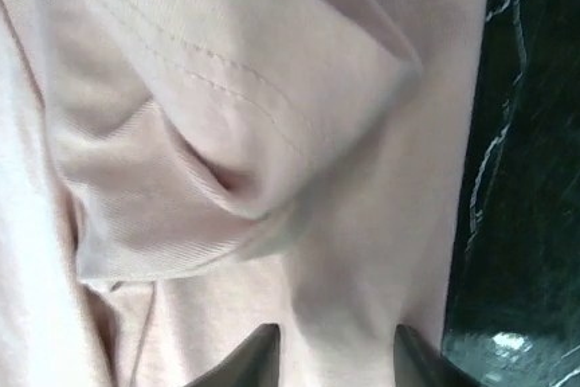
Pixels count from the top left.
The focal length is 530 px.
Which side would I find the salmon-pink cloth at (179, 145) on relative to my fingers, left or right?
left

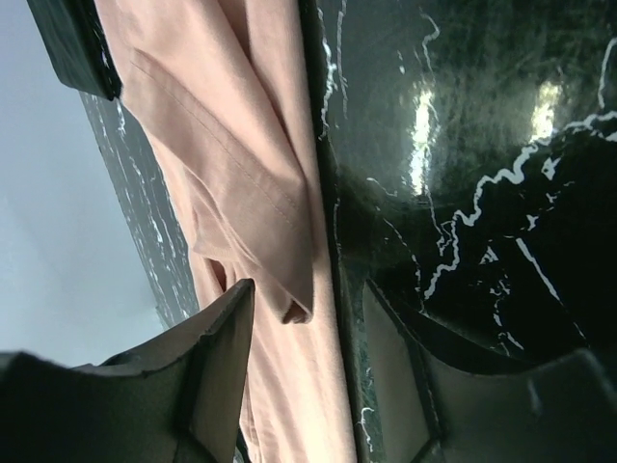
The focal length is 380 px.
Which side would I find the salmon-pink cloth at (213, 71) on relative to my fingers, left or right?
left

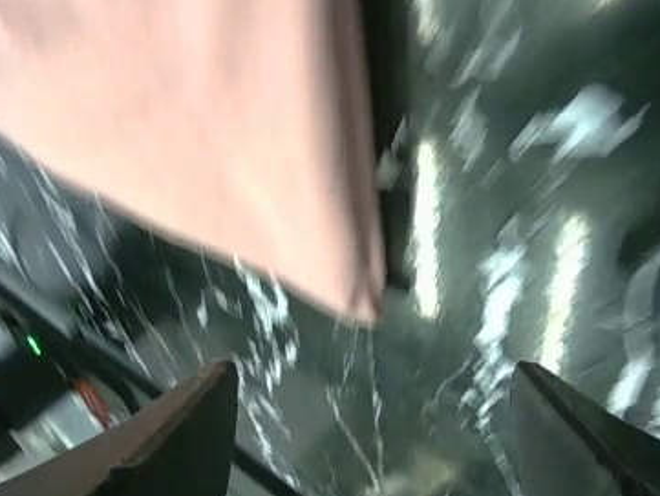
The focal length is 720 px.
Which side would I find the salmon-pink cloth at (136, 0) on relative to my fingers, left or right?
left

